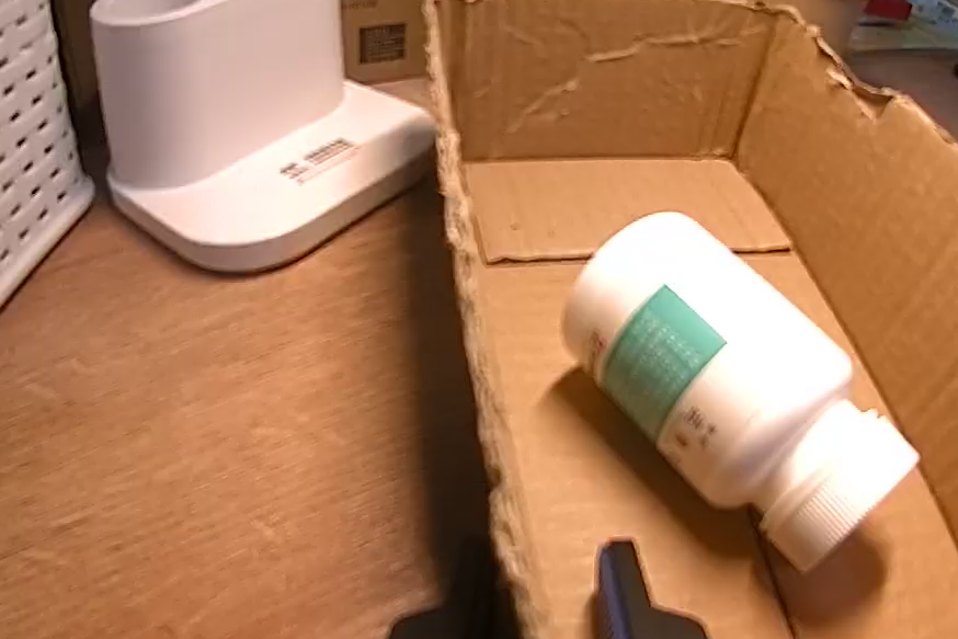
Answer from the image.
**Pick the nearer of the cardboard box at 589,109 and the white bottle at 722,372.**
That would be the white bottle.

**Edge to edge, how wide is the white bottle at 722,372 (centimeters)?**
Something like 3.9 centimeters.

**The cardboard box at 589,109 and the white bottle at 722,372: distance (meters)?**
0.133 meters

